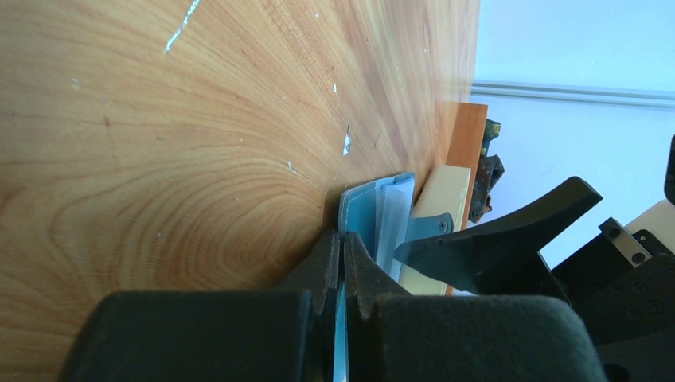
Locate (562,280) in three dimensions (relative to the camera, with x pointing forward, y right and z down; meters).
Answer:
(0.205, 0.132, 0.052)

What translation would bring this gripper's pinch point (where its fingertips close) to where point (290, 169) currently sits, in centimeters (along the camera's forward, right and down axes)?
(-3.7, -1.7, -2.6)

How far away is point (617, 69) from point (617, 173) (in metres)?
0.219

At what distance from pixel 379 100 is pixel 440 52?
18.3cm

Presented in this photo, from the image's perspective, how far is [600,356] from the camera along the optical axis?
0.446ft

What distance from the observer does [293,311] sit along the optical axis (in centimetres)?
3.6

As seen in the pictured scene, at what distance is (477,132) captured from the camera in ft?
1.900

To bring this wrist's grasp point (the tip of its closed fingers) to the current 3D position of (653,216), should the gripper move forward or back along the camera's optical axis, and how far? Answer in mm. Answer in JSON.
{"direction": "forward", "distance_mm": 32}

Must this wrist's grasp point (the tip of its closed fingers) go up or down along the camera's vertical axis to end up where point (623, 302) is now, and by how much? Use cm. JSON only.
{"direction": "down", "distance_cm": 3.3}

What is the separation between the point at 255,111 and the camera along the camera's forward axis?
0.297ft

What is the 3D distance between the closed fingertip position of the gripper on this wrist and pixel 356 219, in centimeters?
1.6

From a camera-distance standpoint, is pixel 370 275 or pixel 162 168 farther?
pixel 370 275

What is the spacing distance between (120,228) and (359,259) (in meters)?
0.065

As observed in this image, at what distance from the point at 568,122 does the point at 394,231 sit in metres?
0.777

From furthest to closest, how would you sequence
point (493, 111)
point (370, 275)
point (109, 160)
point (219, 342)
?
point (493, 111) > point (370, 275) > point (109, 160) > point (219, 342)

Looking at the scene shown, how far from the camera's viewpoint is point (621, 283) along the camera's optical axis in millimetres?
167

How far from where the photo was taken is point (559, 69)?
29.70 inches

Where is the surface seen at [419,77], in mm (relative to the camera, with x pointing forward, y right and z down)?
(263, 58, -89)

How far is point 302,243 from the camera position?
131mm

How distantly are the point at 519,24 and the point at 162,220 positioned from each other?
789mm

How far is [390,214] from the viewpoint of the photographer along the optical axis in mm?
218

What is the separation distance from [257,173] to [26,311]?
0.056 m

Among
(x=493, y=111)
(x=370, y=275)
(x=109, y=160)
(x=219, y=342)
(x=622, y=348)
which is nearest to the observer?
(x=219, y=342)

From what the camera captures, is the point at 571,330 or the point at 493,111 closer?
the point at 571,330

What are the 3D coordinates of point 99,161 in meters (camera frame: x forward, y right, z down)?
(0.056, -0.040, -0.005)

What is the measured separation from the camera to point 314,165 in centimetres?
12.8

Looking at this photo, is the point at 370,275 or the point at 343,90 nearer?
the point at 370,275
